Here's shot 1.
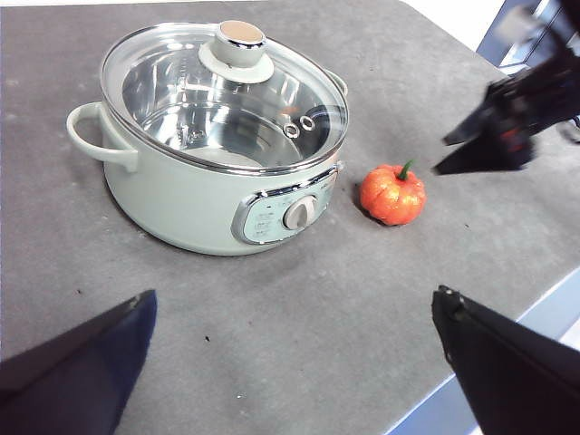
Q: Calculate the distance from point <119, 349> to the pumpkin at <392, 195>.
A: 43.2 cm
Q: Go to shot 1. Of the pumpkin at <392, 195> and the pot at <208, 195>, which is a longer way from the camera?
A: the pumpkin
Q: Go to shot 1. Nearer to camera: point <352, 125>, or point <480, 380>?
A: point <480, 380>
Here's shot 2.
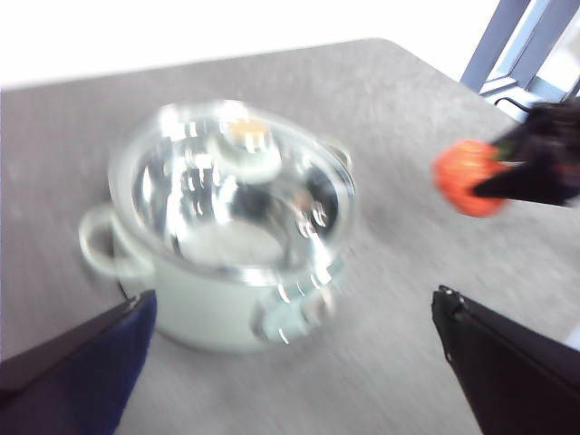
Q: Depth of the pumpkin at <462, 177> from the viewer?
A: 42.0 cm
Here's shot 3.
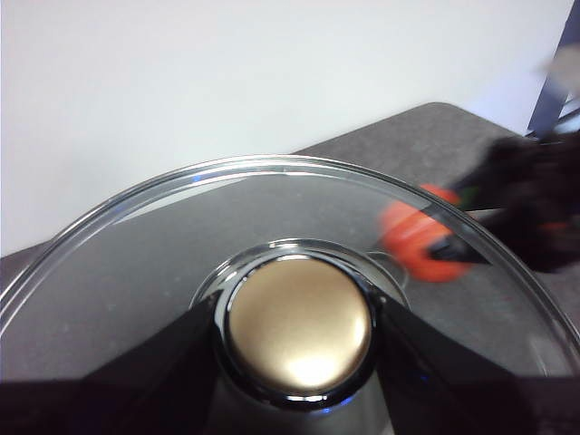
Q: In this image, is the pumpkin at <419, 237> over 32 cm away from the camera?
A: no
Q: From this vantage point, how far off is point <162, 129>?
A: 73.6 cm
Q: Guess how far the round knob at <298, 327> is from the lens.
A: 10.2 cm
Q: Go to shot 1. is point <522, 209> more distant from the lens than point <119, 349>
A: yes
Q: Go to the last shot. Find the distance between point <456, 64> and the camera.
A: 113.6 cm
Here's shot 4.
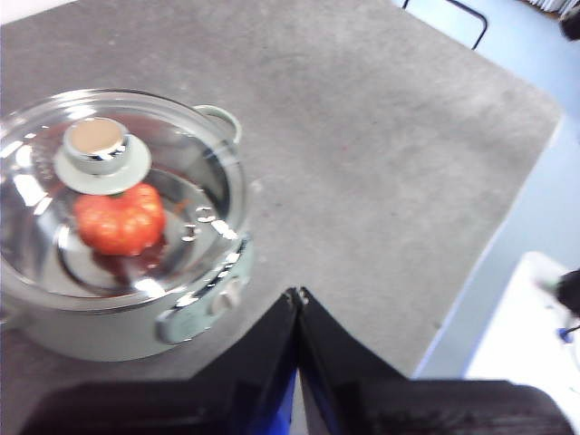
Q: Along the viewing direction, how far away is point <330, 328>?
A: 10.2 cm
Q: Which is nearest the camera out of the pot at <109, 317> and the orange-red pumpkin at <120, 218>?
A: the pot
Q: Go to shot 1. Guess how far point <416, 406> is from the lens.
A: 38.9 cm
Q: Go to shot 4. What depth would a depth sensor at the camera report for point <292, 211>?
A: 55.4 cm
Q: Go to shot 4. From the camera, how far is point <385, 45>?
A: 81.7 cm
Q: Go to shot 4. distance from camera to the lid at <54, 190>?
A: 41.4 cm
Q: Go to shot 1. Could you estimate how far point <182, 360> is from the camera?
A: 36.3 cm
